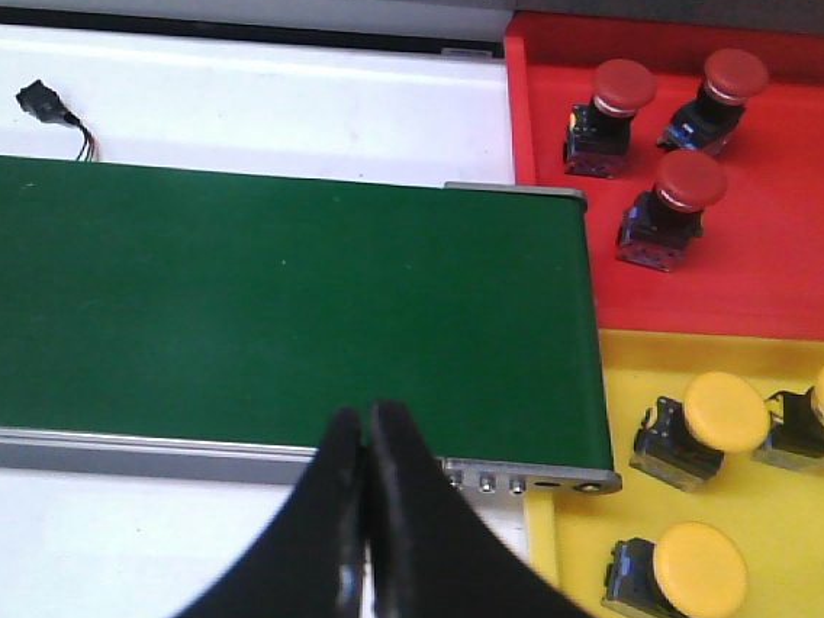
Prompt: Relative to the claw's center line in the wrist camera, how far up or down is the yellow button at (701,572)? A rough figure will do.
Response: down: 143mm

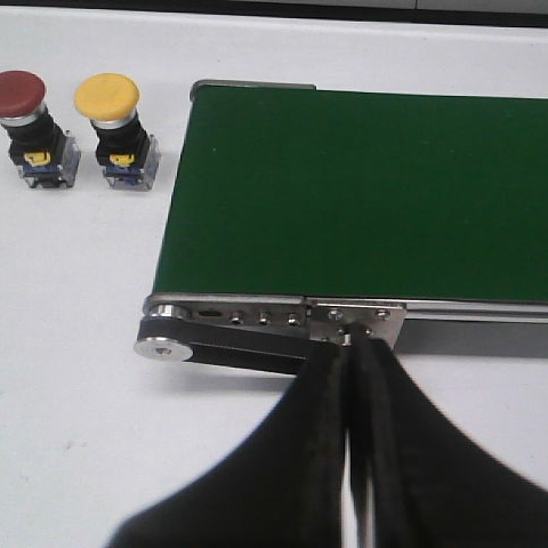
Prompt: Relative to the claw's center line in the wrist camera, how far up or down is the red button at (10,94)? A rough figure will do.
Response: up: 41mm

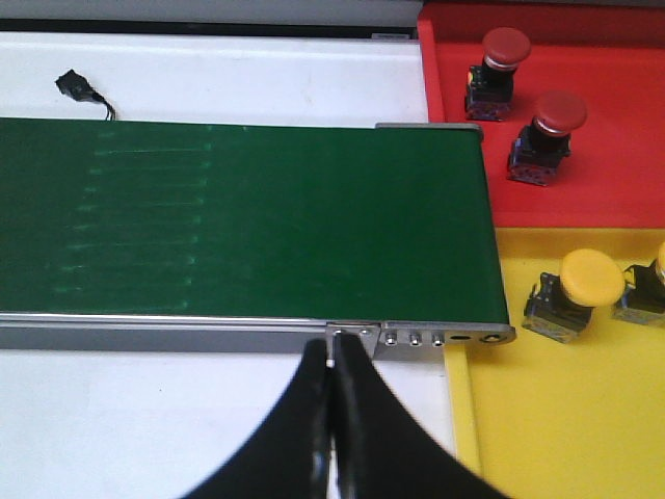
Prompt: Relative to the claw's center line in the wrist camera, how far up or down is the red button at (506,46)? A rough figure will do.
Response: up: 71mm

